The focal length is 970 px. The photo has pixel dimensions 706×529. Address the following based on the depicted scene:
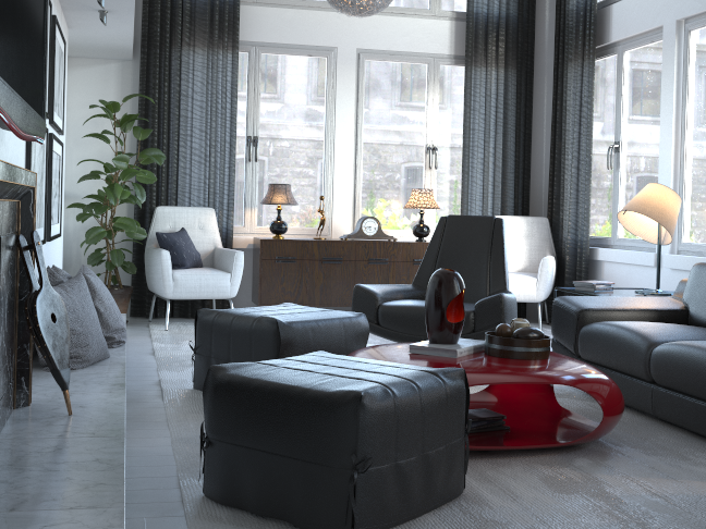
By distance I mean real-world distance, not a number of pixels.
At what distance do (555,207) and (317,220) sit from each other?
1840mm

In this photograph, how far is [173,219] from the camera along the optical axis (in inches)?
270

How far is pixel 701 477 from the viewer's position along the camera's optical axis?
308 cm

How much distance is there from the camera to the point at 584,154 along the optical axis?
7036 mm

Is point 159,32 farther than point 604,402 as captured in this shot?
Yes

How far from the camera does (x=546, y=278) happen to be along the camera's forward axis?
6.90 m

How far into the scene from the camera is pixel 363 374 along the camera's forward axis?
104 inches

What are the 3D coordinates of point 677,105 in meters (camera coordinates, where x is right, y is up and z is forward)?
(2.05, 1.01, 6.08)

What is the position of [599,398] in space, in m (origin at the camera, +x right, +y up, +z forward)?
(0.83, -0.45, 3.29)

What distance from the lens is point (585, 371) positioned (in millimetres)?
3407

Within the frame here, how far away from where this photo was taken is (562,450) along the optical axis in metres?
3.38

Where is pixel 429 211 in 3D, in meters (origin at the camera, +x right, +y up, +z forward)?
(0.61, 0.42, 7.62)

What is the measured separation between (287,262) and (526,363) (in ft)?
11.9

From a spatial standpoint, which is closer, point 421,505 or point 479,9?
point 421,505

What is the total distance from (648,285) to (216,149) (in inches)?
126

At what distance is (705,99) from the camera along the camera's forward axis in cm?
584

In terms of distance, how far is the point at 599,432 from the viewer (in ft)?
10.9

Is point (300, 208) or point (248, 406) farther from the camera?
point (300, 208)

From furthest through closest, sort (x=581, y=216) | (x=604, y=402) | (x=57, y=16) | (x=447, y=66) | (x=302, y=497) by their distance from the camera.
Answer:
(x=447, y=66), (x=581, y=216), (x=57, y=16), (x=604, y=402), (x=302, y=497)

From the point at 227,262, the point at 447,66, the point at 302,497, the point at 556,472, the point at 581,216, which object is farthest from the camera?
the point at 447,66

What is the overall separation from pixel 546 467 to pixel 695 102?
11.7 ft

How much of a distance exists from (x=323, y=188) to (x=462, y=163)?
1.11m

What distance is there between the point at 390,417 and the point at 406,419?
0.07 m
